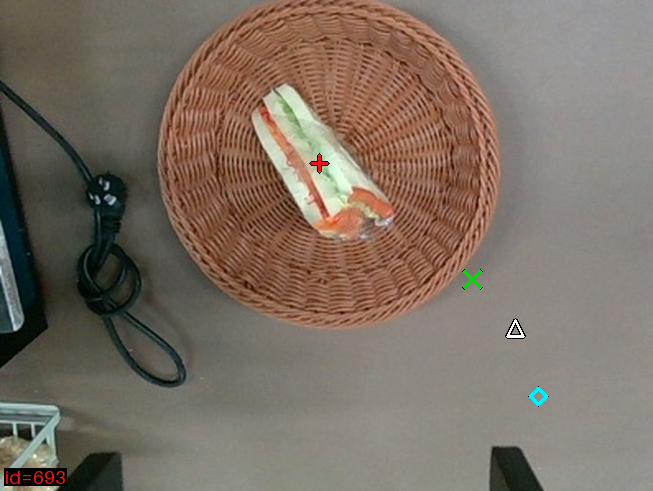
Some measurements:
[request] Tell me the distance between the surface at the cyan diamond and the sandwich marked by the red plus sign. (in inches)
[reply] 13
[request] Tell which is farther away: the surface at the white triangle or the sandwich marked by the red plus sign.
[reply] surface at the white triangle
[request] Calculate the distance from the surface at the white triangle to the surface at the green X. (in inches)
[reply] 3
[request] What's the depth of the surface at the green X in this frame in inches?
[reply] 24
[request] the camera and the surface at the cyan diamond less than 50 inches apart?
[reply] Yes
